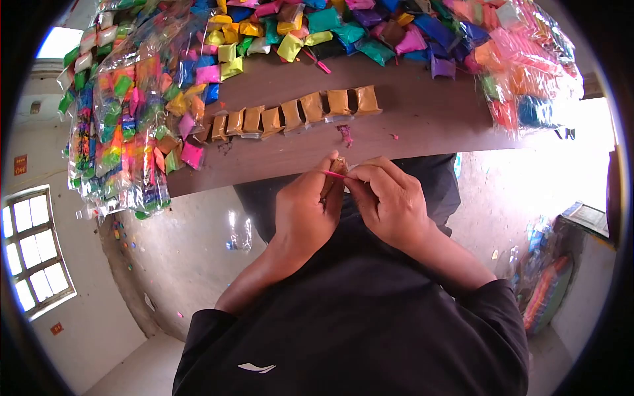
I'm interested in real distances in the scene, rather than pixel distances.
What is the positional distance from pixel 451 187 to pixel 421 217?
25.6cm

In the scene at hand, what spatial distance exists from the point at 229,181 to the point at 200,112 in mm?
195

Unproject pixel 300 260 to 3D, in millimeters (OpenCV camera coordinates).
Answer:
(-17, 88, 270)

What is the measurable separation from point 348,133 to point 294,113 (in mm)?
108

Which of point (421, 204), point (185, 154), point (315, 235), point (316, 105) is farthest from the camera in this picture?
point (185, 154)

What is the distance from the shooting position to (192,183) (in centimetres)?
46.0

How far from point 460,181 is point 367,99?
93.6cm

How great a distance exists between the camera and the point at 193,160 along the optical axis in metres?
0.432

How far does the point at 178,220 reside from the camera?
1325 mm

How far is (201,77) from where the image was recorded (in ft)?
1.181

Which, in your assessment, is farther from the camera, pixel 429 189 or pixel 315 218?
pixel 429 189

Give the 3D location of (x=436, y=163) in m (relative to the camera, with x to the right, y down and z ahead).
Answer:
(0.285, -0.077, 0.403)

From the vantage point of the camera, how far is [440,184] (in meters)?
0.389

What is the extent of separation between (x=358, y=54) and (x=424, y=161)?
28.0 centimetres

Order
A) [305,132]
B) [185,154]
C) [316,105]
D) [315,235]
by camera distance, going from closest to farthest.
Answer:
[315,235], [316,105], [305,132], [185,154]

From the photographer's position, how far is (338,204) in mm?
262

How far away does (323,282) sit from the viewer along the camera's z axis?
275 millimetres

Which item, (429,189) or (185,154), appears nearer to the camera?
(429,189)

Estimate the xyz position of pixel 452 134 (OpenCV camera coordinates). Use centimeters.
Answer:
(28.4, -12.7, 32.8)

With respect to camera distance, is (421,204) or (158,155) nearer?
(421,204)

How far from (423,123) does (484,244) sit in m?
1.202

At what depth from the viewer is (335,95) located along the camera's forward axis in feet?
1.082

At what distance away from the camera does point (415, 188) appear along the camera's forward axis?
0.208m
